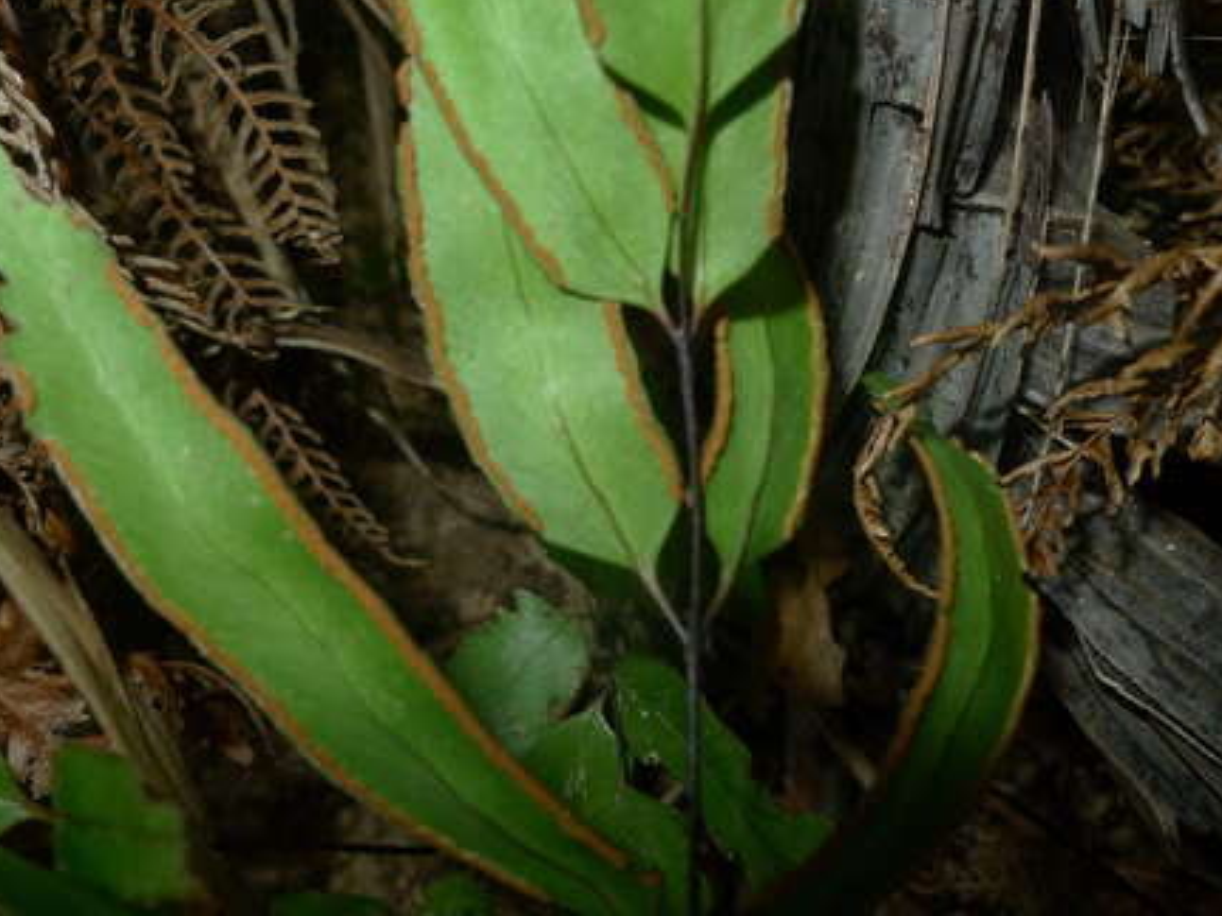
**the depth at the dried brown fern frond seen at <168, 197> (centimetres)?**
16.3 cm

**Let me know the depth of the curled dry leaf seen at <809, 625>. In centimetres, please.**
16.1 cm

